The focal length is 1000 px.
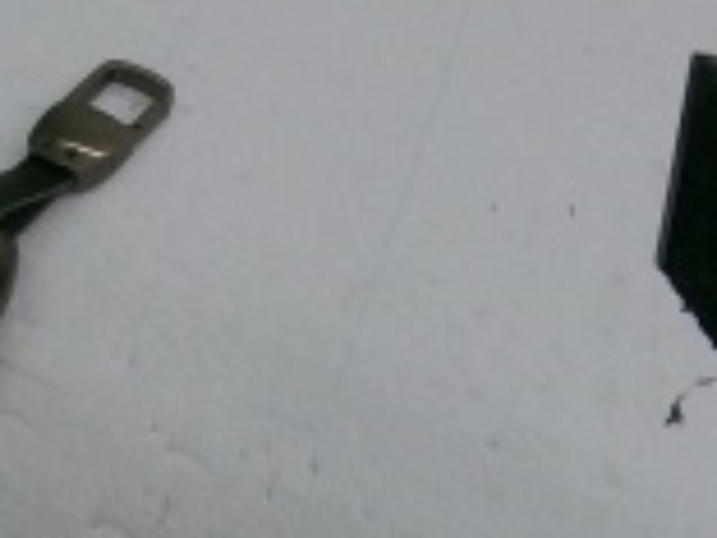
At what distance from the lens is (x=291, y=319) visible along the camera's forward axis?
0.700 feet

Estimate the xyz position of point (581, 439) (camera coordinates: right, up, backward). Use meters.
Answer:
(0.044, -0.034, -0.212)

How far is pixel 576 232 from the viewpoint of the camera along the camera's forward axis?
0.814ft

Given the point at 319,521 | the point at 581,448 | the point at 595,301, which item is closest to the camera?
the point at 319,521

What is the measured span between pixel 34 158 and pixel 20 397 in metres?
0.059

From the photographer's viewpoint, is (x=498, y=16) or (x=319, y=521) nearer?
(x=319, y=521)

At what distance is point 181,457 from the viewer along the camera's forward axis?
188mm

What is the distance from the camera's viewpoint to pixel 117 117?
23.7cm

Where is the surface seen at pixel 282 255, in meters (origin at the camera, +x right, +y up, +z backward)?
(-0.017, 0.003, -0.223)

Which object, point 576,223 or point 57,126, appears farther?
point 576,223

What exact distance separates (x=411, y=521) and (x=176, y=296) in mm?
65

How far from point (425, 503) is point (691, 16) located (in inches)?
7.66

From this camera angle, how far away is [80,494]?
17.9cm

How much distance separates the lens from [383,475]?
0.196 m

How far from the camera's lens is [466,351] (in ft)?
0.718

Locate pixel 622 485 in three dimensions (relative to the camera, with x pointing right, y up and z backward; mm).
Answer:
(51, -42, -208)

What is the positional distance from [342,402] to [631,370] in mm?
65

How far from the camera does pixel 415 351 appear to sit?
0.708 ft

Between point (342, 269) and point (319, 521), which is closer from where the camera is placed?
point (319, 521)

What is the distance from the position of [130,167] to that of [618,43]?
15.3 centimetres

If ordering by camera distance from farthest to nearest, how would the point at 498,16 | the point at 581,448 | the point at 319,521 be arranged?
the point at 498,16, the point at 581,448, the point at 319,521

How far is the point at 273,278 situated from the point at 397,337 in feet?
0.096

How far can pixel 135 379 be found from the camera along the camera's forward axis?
196 mm
